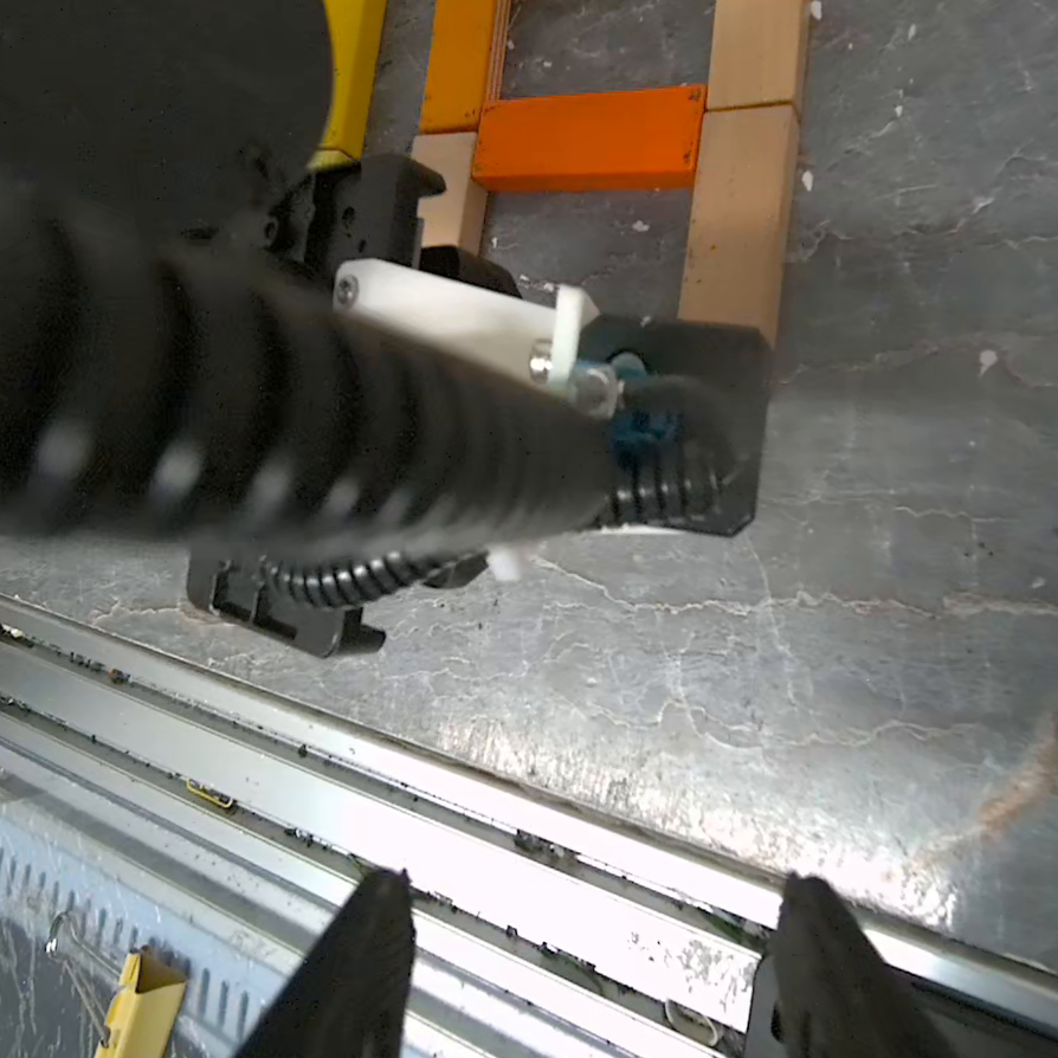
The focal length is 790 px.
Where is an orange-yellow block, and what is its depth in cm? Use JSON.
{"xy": [617, 137], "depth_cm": 27.8}
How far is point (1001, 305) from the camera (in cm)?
23.4
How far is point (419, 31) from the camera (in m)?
0.340
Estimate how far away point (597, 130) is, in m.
0.281
